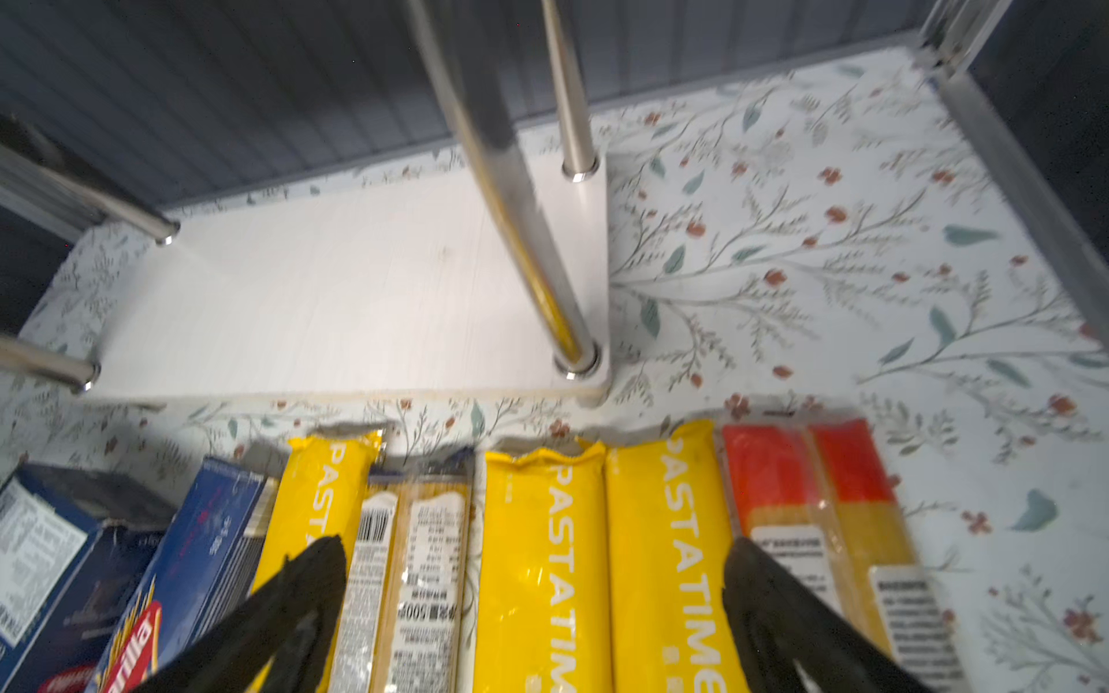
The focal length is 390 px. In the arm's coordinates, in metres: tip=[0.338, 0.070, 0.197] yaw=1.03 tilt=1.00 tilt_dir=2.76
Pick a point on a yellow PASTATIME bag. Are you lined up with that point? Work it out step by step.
Yellow PASTATIME bag: at (544, 639)
Going straight down, the gripper lands at: (597, 566)
Gap right in the image ≈ -0.034 m
Gap up in the image ≈ -0.034 m
Image right, in the arm's axes = (cos(yaw), sin(yaw)) = (cos(1.03), sin(1.03)) = (0.515, 0.857)
Image up, in the arm's axes = (-sin(yaw), cos(yaw)) = (-0.857, 0.515)
Move = gap right × image right + gap up × image up = -0.034 × (0.515, 0.857) + (-0.034) × (-0.857, 0.515) = (0.012, -0.047) m
New position = tip + move = (0.338, 0.070) + (0.012, -0.047) = (0.350, 0.023) m
Distance to move = √(0.012² + (-0.047)²) = 0.049 m
Lined up (within 0.02 m)? 0.049 ≥ 0.02, so no
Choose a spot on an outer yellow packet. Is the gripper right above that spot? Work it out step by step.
Outer yellow packet: at (321, 492)
Going straight down, the gripper lands at: (597, 566)
Gap right in the image ≈ -0.202 m
Gap up in the image ≈ 0.048 m
Image right, in the arm's axes = (cos(yaw), sin(yaw)) = (cos(1.03), sin(1.03)) = (0.515, 0.857)
Image up, in the arm's axes = (-sin(yaw), cos(yaw)) = (-0.857, 0.515)
Move = gap right × image right + gap up × image up = -0.202 × (0.515, 0.857) + 0.048 × (-0.857, 0.515) = (-0.145, -0.148) m
New position = tip + move = (0.338, 0.070) + (-0.145, -0.148) = (0.193, -0.078) m
Distance to move = √((-0.145)² + (-0.148)²) = 0.207 m
Lined up (within 0.02 m)? 0.207 ≥ 0.02, so no
